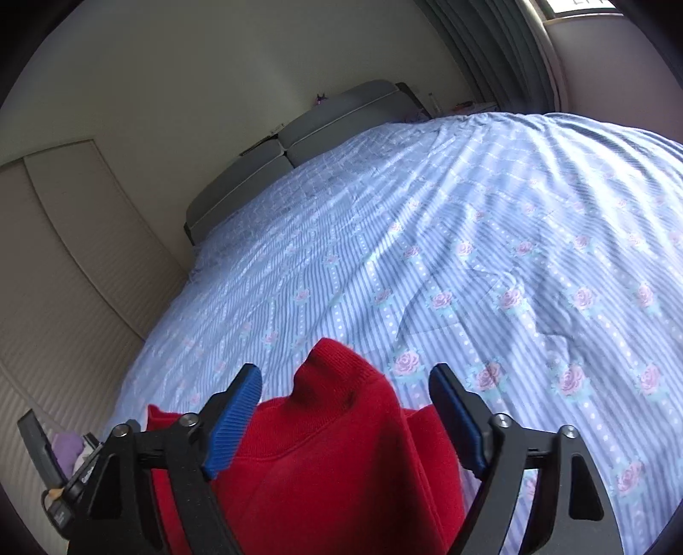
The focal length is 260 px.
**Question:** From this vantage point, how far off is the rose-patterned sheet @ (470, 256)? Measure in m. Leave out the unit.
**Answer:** 0.25

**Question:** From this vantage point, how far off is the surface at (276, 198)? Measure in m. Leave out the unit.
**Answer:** 1.18

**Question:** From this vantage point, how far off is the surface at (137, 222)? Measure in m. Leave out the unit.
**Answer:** 1.69

